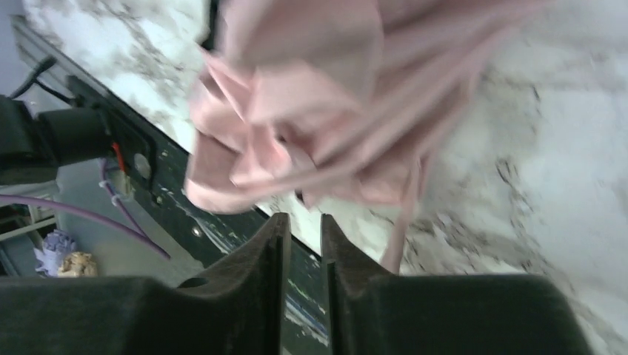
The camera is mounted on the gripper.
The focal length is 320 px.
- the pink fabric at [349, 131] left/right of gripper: right
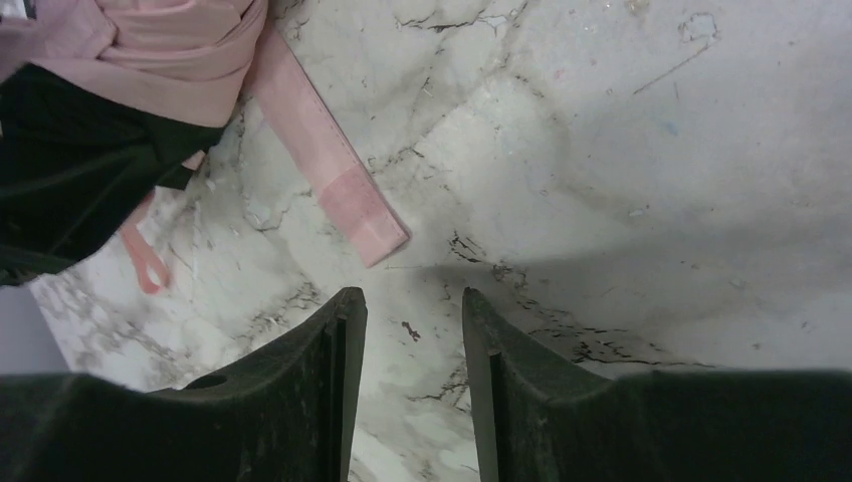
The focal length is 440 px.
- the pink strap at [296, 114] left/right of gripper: left
